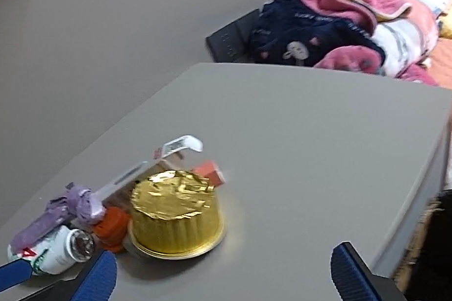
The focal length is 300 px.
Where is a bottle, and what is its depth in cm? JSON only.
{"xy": [66, 247], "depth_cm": 25.7}
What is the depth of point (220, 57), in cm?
63.0
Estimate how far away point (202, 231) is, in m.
0.223
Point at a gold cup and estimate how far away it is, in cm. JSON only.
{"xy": [175, 219], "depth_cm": 21.0}
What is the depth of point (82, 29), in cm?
44.1
